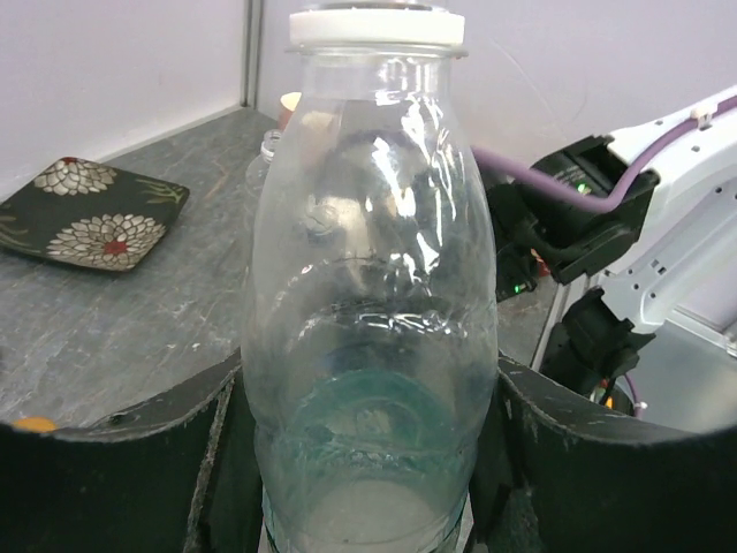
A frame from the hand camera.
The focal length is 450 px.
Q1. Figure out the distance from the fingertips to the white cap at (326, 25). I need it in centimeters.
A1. 9.8

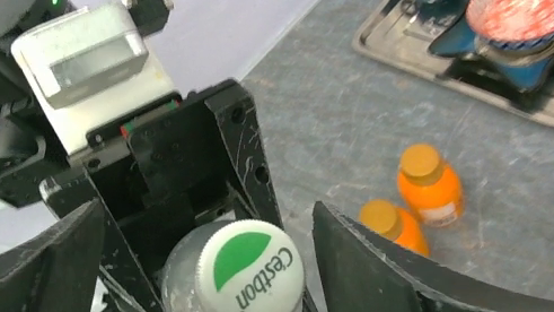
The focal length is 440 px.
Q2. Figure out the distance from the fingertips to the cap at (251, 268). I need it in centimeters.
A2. 3.0

